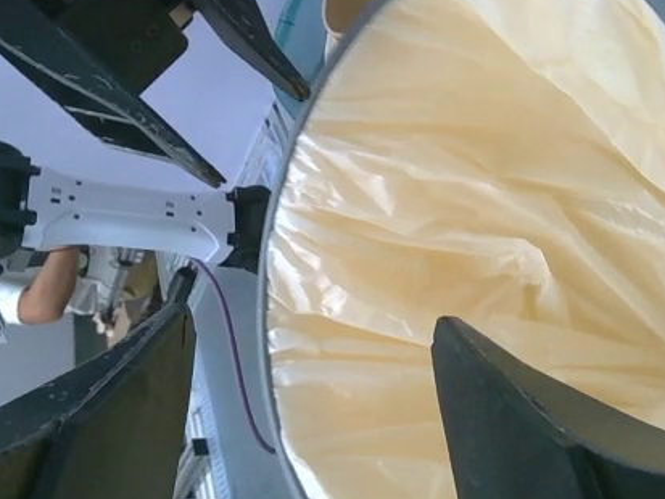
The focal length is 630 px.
What is the distance between the camera and pixel <123, 284>? Report lengths in millimetres. Answer: 1686mm
What is the distance between the camera and pixel <223, 456>? Report lengths in millimetres. Answer: 959mm
What is the distance between the camera and pixel <237, 171>? Report lengths in millimetres. Answer: 1021mm
What is the distance between the camera and pixel <78, 428>? Report lengths in millimetres. Answer: 78mm
What is the distance between the camera and pixel <351, 379>? Report lengths in millimetres. Answer: 309mm
What is the distance between the camera and pixel <280, 73>? Report lengths in millimetres. Answer: 231mm
What's the distance from my viewpoint to pixel <324, 234>? Report lengths in millimetres. Answer: 316mm
distance pixel <123, 284> and pixel <237, 171>
Report lengths in millimetres. Answer: 812mm
